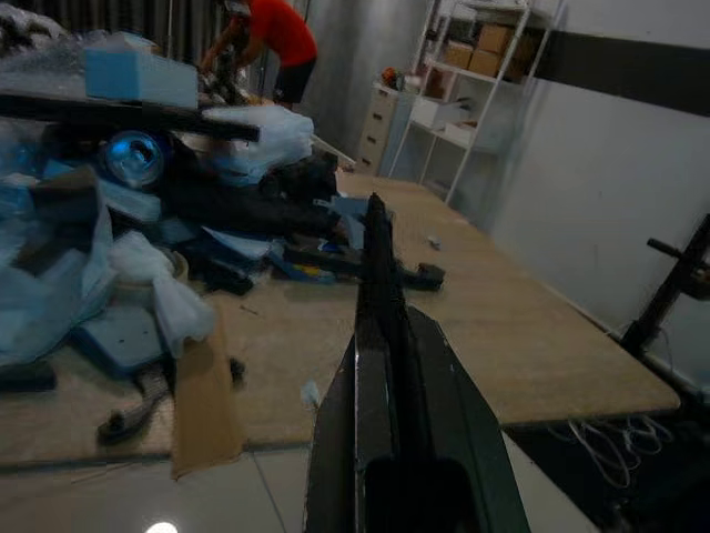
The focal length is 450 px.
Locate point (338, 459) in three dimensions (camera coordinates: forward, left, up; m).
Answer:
(0.067, 0.002, -0.030)

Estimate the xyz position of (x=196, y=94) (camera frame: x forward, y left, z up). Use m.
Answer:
(0.565, 0.199, 0.207)

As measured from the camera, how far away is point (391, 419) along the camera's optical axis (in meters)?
0.071

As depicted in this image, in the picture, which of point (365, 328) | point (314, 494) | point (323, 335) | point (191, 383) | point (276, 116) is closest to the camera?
point (314, 494)

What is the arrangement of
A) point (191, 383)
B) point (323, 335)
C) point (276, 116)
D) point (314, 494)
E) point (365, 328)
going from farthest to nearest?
point (276, 116) > point (323, 335) > point (191, 383) > point (365, 328) > point (314, 494)

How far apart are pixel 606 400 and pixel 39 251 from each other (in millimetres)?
512

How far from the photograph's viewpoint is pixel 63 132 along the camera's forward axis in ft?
1.440

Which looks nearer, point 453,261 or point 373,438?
point 373,438

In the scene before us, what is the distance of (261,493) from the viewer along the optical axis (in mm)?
259

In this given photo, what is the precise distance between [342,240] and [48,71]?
0.361 m

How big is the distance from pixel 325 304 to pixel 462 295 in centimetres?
18.4

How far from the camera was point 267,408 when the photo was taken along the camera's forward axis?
12.38 inches

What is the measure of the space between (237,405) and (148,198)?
0.795 feet

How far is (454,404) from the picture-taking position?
7.3cm

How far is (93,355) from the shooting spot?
30.7 cm

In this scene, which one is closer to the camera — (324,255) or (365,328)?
(365,328)

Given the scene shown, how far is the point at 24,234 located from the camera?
36.8 centimetres

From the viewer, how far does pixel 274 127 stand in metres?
0.565

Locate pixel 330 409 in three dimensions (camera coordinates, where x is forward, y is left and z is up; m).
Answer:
(0.076, 0.004, -0.025)

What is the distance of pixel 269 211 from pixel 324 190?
0.136m

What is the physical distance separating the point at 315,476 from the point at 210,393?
25.7 centimetres

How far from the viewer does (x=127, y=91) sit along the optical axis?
0.466 metres
